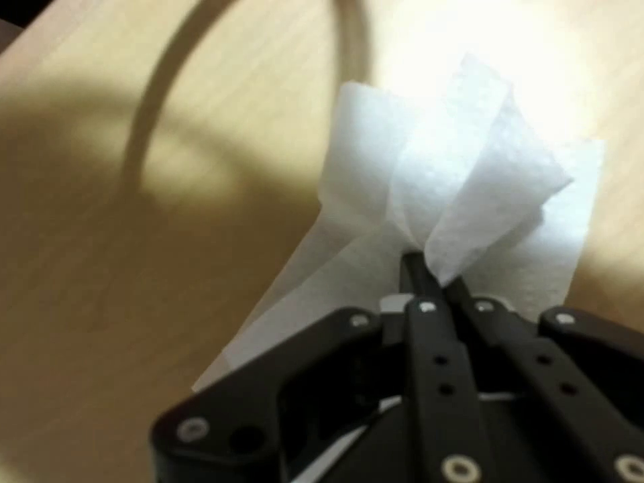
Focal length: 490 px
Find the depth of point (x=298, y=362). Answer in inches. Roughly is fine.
That's 4 in.

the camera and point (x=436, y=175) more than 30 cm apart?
No.

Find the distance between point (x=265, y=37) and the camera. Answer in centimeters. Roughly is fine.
The camera is 19 cm from point (x=265, y=37).

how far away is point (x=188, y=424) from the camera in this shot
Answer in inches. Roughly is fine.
Close to 3 in.

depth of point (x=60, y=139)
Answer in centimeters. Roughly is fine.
Roughly 22 cm from the viewpoint.

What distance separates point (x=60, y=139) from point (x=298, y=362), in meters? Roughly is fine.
They're about 0.17 m apart.

